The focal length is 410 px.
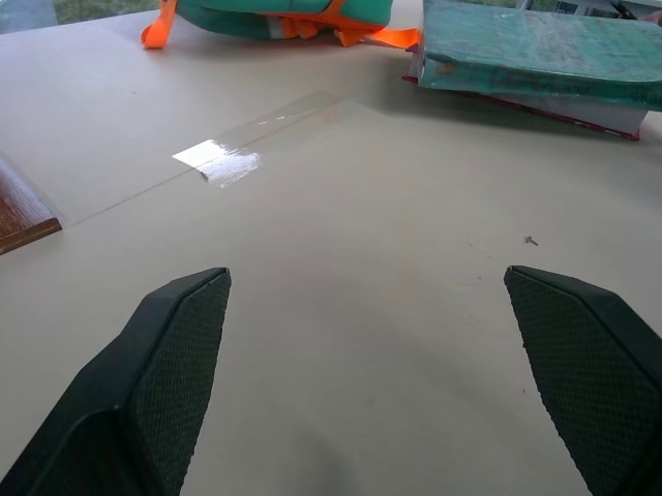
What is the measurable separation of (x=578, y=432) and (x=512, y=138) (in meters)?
0.300

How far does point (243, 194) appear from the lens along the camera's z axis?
0.797 feet

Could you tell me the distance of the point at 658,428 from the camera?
5.6 centimetres

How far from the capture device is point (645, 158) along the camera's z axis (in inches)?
12.53

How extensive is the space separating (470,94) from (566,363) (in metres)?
0.351

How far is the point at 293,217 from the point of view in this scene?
9.04 inches

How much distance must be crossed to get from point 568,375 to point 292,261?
0.467ft

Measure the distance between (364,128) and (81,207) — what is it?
20.2cm

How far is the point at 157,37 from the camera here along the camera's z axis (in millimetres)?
400

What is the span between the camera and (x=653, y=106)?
30.5cm

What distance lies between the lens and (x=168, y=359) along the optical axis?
0.066 m

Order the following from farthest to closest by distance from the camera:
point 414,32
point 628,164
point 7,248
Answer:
point 414,32, point 628,164, point 7,248

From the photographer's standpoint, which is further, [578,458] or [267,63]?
[267,63]

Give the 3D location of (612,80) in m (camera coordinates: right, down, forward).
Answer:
(0.211, -0.128, 0.298)

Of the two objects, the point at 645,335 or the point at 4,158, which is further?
the point at 4,158

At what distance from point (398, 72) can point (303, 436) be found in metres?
0.378

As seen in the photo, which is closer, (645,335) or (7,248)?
(645,335)

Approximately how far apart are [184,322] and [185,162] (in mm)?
213

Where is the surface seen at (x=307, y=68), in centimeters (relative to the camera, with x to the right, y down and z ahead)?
(-2.3, -18.2, 40.1)

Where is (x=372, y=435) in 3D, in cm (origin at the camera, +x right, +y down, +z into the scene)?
(1.4, 6.2, 13.4)

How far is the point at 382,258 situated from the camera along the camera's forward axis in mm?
208

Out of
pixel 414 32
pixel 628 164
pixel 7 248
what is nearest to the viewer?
pixel 7 248

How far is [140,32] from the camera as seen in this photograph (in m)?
0.437
